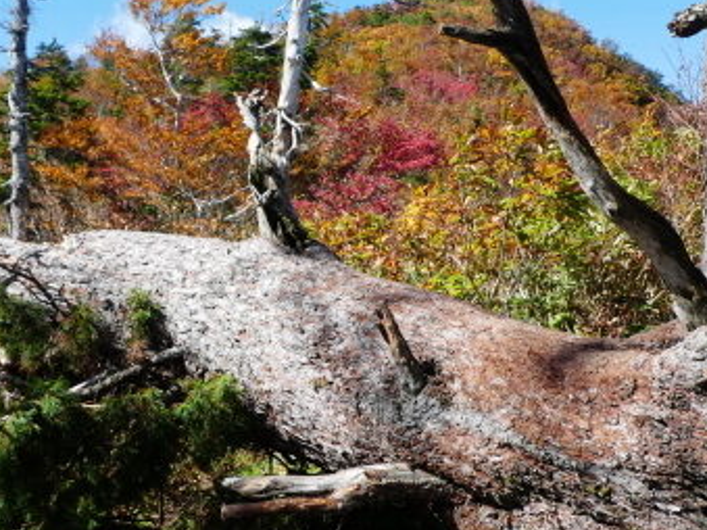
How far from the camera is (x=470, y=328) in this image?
2594mm

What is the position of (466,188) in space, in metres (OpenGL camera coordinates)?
(0.85, 0.60, -5.20)

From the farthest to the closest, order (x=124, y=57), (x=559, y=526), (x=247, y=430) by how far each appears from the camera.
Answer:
1. (x=124, y=57)
2. (x=247, y=430)
3. (x=559, y=526)

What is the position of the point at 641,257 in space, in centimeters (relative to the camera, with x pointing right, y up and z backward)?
(182, 6, -448)

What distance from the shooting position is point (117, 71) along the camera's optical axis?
1666 centimetres

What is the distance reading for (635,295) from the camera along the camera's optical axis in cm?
450

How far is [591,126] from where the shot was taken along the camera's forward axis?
1192cm

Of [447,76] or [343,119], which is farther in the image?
[447,76]

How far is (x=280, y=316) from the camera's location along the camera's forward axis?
9.12 ft

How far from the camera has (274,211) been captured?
10.3ft

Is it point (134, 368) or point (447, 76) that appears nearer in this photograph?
point (134, 368)

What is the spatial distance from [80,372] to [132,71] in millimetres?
13142

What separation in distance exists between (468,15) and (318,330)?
1041 inches

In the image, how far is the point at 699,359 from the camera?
2071mm

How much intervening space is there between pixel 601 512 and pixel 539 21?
24.7m

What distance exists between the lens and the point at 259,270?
304 cm

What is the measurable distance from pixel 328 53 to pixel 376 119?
32.9 ft

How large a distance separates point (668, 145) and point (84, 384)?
4619mm

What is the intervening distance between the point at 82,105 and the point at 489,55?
12.2 m

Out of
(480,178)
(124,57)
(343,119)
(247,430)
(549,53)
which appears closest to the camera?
(247,430)

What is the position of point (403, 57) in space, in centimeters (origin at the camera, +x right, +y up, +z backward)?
(167, 707, -2227)

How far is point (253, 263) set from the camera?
309 cm

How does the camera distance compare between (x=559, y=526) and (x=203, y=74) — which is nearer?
(x=559, y=526)
